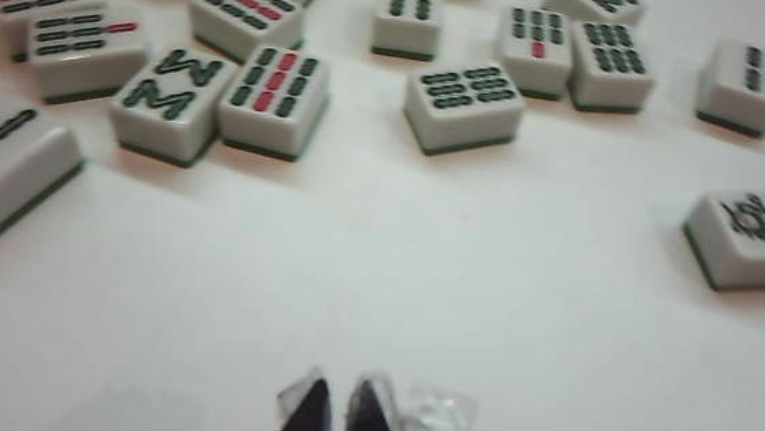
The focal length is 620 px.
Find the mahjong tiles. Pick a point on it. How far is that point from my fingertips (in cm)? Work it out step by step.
Where the fingertips would meet: pixel (342, 406), depth ≈ 9.5 cm
Mahjong tiles: pixel (464, 106), depth ≈ 25.5 cm
Ahead = object depth - fingertip depth = 25.5 - 9.5 = 16.0 cm
Right of the fingertips ≈ 3.4 cm
Down from the fingertips ≈ -5.9 cm
Straight-line distance = sqrt(ahead^2 + right^2 + down^2) = sqrt(16.0^2 + 3.4^2 + (-5.9)^2) = 17.4 cm
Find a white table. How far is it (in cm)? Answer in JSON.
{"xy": [503, 279], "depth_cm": 22.5}
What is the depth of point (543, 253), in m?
0.23
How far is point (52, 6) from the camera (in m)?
0.27
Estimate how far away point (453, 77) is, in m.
0.27
